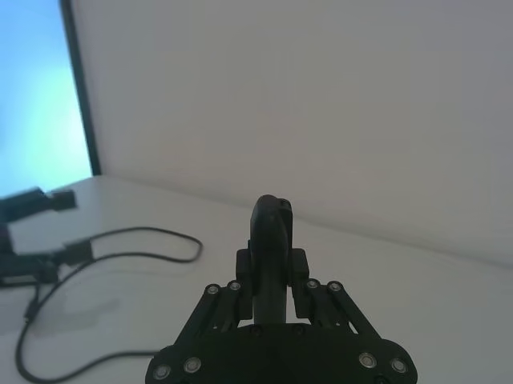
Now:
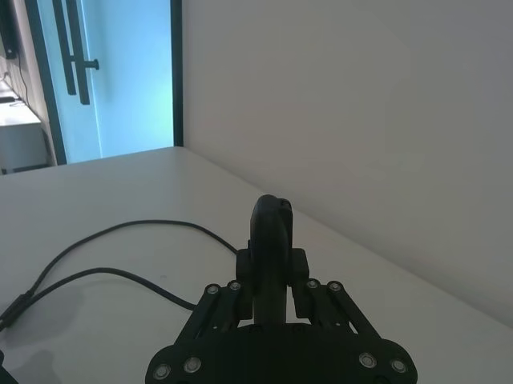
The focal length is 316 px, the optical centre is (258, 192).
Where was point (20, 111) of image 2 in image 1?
out of view
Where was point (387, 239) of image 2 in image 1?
[268, 193]
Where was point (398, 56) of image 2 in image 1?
[245, 70]
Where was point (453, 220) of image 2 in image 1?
[302, 167]
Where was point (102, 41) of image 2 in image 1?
out of view
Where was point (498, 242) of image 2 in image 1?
[327, 174]
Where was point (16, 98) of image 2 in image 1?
out of view
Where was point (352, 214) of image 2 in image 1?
[242, 183]
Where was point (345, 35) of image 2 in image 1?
[207, 59]
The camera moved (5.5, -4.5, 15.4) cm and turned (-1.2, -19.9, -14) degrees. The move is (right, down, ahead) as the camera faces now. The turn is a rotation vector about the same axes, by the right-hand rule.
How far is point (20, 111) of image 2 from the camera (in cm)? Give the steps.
Same point in image 1: out of view, so can't triangulate
Depth by eye ~ 194.4 cm
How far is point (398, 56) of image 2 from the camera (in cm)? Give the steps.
Same point in image 1: (245, 70)
Lens distortion: small
With the camera's turn undone = (245, 70) rotated by (1.2, 19.9, 14) degrees = (391, 69)
Disparity in y = 69 - 56 = 13 px
Pixels from centre = 69 - 192 = -123 px
Depth = (focal length * move down - pixels from centre * move ahead) / disparity = (316 * (-4.5) - (-123) * 15.4) / 13 = (-1422 - (-1894.2)) / 13 = 472.2 / 13 = 36.3 cm
